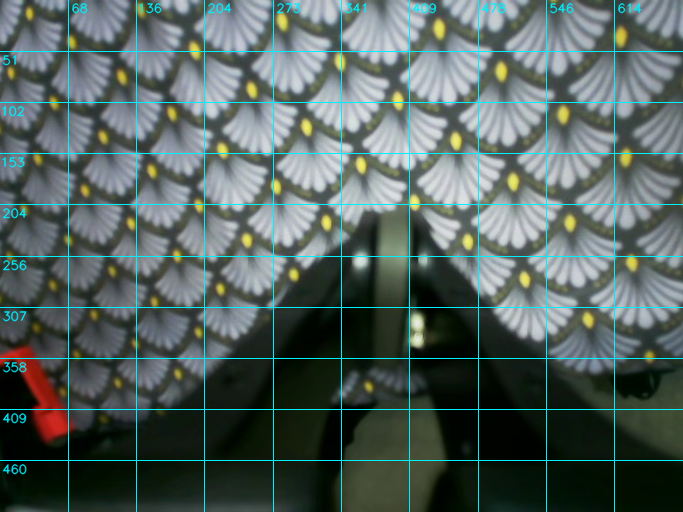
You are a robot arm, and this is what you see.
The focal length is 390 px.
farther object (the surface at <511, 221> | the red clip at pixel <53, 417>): the red clip at pixel <53, 417>
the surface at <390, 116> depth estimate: 15.2 centimeters
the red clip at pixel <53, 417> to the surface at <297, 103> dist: 22.9 centimeters
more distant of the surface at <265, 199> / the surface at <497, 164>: the surface at <265, 199>
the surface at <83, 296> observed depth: 21.7 centimeters
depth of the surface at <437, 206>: 15.4 centimeters
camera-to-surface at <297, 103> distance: 16.2 centimeters
